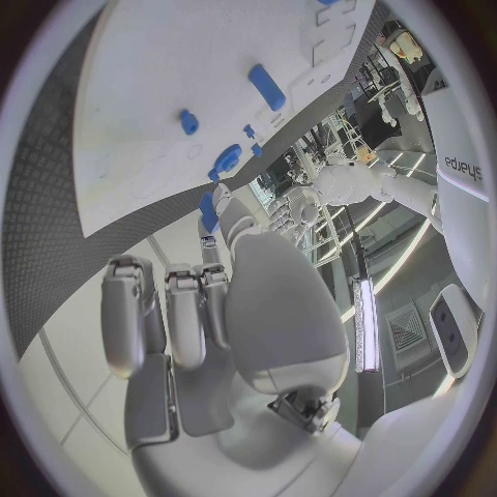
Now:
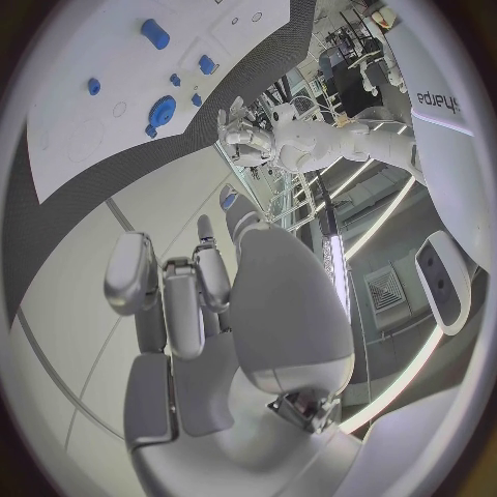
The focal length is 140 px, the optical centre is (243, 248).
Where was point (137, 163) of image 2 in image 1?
[190, 201]
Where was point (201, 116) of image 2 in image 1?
[252, 161]
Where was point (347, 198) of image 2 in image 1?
[369, 232]
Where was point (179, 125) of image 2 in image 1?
[234, 169]
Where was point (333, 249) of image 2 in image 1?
[364, 293]
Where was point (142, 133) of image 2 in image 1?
[205, 176]
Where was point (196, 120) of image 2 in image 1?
[247, 165]
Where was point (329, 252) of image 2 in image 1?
[360, 296]
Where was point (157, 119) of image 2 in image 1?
[224, 166]
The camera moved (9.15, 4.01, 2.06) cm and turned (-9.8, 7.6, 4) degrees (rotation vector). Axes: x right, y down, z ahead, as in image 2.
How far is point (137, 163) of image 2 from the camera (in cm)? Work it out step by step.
In image 1: (190, 201)
Lens distortion: too large to triangulate
Depth: about 28.2 cm
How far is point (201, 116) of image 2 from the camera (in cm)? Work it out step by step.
In image 1: (252, 161)
Lens distortion: too large to triangulate
Depth: about 36.3 cm
